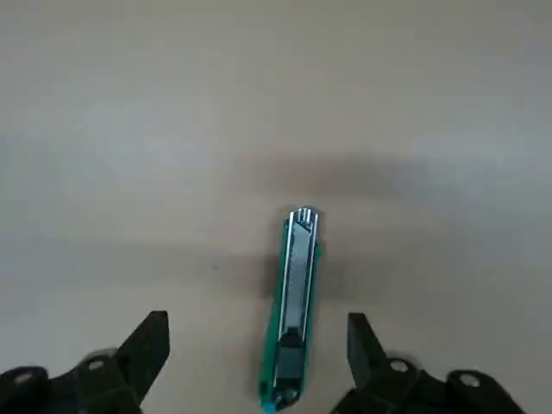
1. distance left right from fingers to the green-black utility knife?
right by 1.5 centimeters
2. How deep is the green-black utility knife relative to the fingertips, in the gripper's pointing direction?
~9.2 centimeters
